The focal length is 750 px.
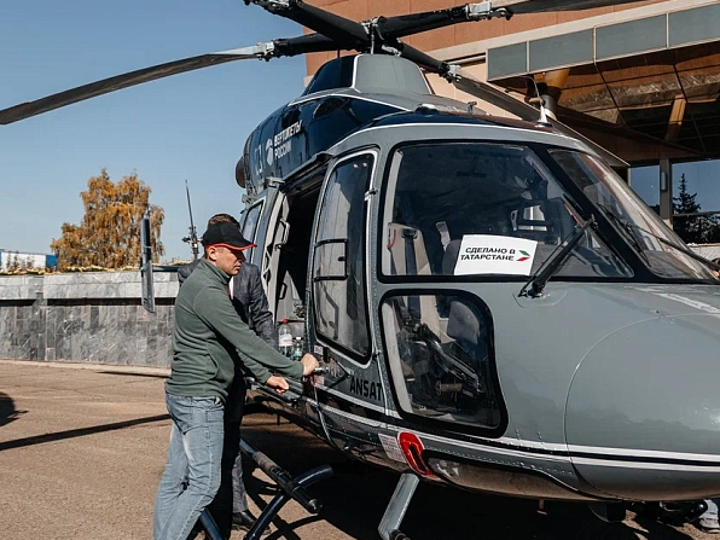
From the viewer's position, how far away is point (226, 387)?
4.12 m

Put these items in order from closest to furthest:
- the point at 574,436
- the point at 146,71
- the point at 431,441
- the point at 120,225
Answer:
the point at 574,436
the point at 431,441
the point at 146,71
the point at 120,225

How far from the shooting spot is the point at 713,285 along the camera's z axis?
3.47m

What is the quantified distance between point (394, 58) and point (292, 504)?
3.57 meters

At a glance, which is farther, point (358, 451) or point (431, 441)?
point (358, 451)

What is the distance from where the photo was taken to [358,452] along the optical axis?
13.4ft

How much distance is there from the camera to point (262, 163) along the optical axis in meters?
6.83

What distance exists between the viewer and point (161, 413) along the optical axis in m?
10.1

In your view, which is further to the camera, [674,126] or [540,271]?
[674,126]

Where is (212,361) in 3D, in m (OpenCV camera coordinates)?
(-0.79, 0.49, 4.06)

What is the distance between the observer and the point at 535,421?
2966 mm

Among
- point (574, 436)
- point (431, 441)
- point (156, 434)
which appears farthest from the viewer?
point (156, 434)

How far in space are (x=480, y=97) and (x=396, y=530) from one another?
4542 mm

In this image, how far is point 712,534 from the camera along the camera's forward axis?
473cm

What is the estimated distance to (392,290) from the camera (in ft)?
12.2

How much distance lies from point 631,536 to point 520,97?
13832 millimetres

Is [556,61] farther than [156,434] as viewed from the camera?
Yes

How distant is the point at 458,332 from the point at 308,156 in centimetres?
257

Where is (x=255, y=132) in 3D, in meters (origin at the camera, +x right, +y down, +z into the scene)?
(-1.00, -1.33, 7.31)

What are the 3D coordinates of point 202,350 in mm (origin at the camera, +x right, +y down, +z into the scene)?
(-839, 434, 4069)

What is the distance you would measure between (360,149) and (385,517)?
209cm

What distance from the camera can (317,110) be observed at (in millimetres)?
5616

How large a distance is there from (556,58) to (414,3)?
6821mm
